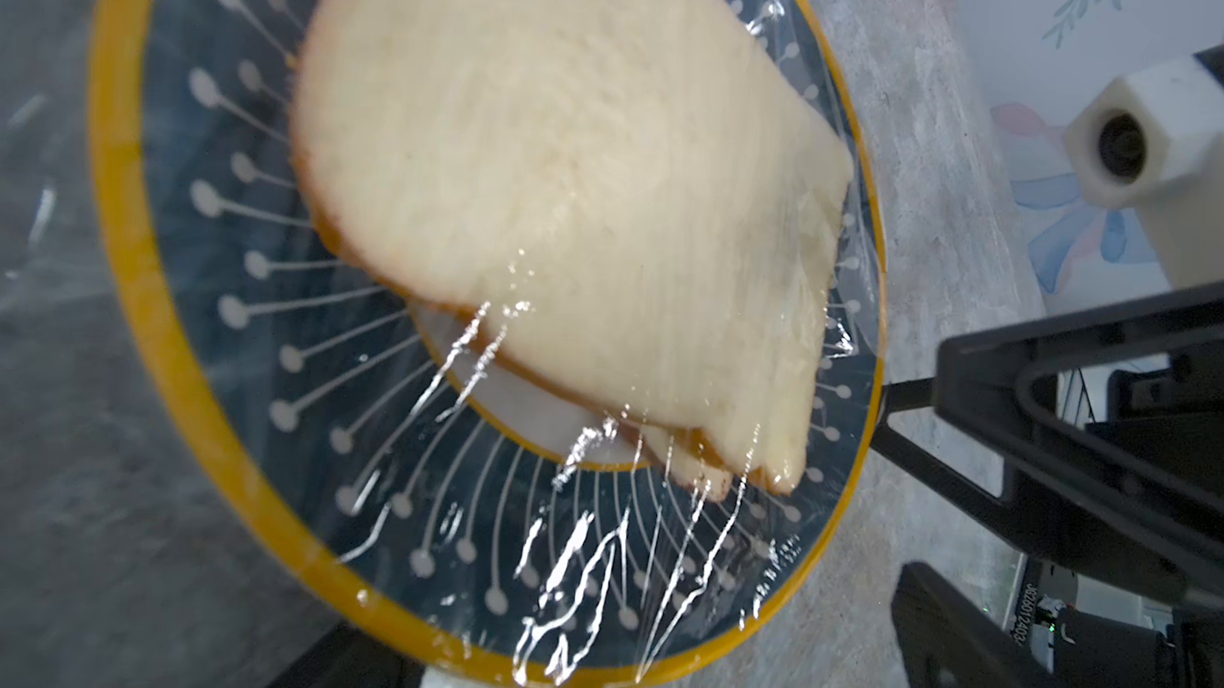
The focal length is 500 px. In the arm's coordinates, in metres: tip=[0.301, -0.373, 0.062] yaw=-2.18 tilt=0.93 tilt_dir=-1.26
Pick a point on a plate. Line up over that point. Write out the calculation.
Plate: at (116, 115)
Spot straight below the gripper: (623, 564)
Gap right in the picture ≈ -0.085 m
Gap up in the picture ≈ 0.065 m
Picture right, in the arm's axes = (cos(yaw), sin(yaw)) = (cos(-2.18), sin(-2.18)) = (-0.572, -0.820)
Picture up, in the arm's axes = (-sin(yaw), cos(yaw)) = (0.820, -0.572)
Move = gap right × picture right + gap up × picture up = -0.085 × (-0.572, -0.820) + 0.065 × (0.820, -0.572) = (0.102, 0.033) m
New position = tip + move = (0.301, -0.373) + (0.102, 0.033) = (0.403, -0.340) m
Length of the move = √(0.102² + 0.033²) = 0.107 m
Already lined up (within 0.02 m)? 0.107 ≥ 0.02, so no
